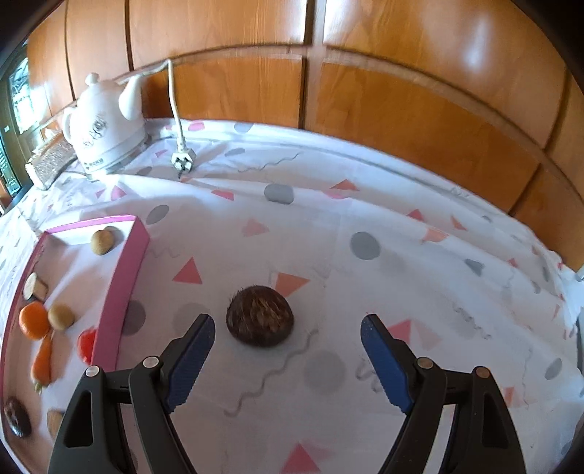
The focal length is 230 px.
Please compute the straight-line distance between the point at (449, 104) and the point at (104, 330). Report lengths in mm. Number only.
426

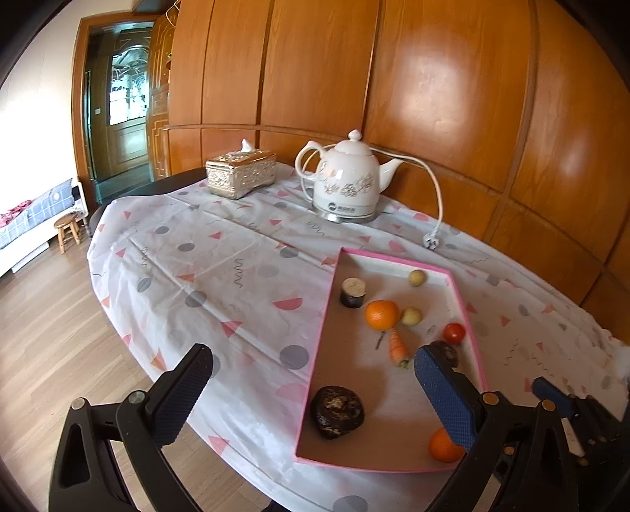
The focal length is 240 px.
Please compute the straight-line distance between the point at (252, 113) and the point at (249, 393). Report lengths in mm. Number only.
833

